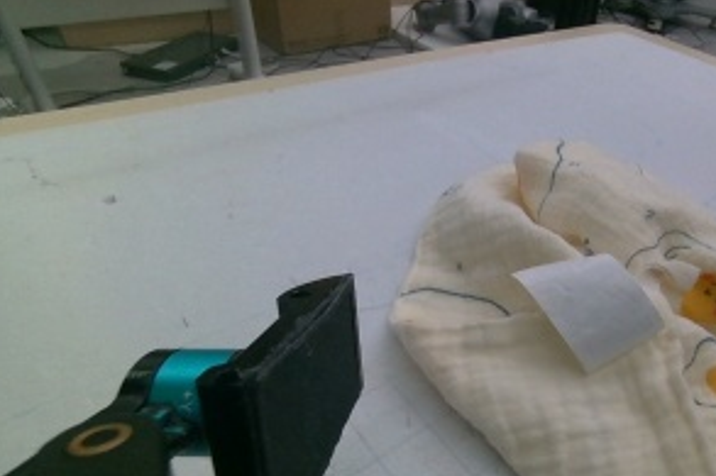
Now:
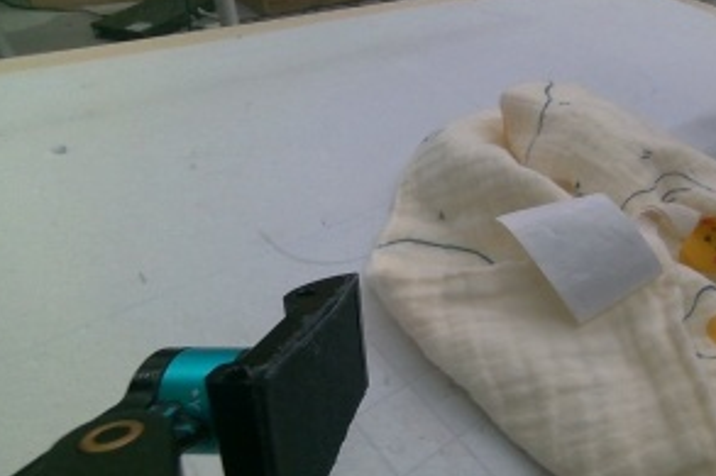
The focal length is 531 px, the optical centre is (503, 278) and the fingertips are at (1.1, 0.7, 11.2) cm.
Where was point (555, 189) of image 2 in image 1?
[566, 247]
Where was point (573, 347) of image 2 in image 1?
[581, 395]
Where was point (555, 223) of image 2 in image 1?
[566, 280]
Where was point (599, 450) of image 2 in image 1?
out of view
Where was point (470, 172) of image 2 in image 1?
[487, 227]
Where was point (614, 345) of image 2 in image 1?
[620, 394]
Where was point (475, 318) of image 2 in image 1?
[491, 366]
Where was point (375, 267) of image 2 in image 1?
[398, 315]
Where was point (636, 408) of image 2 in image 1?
[639, 454]
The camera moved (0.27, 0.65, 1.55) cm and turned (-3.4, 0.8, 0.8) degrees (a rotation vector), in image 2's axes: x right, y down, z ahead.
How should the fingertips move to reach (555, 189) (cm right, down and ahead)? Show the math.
In image 1: (566, 247)
Lens distortion: small
Without the rotation = (566, 247) rotated by (3.4, -0.8, -0.8) degrees = (558, 214)
Disparity in y = 214 - 189 = 25 px
Pixels from centre = 214 - 278 = -64 px
Depth = (focal length * move down - pixels from centre * move ahead) / disparity = (531 * 0.65 - (-64) * 1.55) / 25 = (345.15 - (-99.2)) / 25 = 444.35 / 25 = 17.8 cm
Right of the camera = (x - centre x) * depth / focal length = (555 - 503) * 17.8 / 531 = 1.7 cm
Down from the camera = (y - centre y) * depth / focal length = (189 - 278) * 17.8 / 531 = -3.0 cm
Offset = (right, down, depth) - fingertips = (1.7, -3.0, 17.8) - (1.1, 0.7, 11.2) = (0.6, -3.7, 6.6) cm
Between the fingers? no
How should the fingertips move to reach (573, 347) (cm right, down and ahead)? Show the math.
In image 1: (581, 395)
Lens distortion: small
Without the rotation = (581, 395) rotated by (3.4, -0.8, -0.8) degrees = (574, 361)
Disparity in y = 361 - 347 = 14 px
Pixels from centre = 361 - 278 = 83 px
Depth = (focal length * move down - pixels from centre * move ahead) / disparity = (531 * 0.65 - 83 * 1.55) / 14 = (345.15 - 128.65) / 14 = 216.5 / 14 = 15.5 cm
Right of the camera = (x - centre x) * depth / focal length = (573 - 503) * 15.5 / 531 = 2.0 cm
Down from the camera = (y - centre y) * depth / focal length = (347 - 278) * 15.5 / 531 = 2.0 cm
Offset = (right, down, depth) - fingertips = (2.0, 2.0, 15.5) - (1.1, 0.7, 11.2) = (0.9, 1.3, 4.3) cm
Between the fingers? no
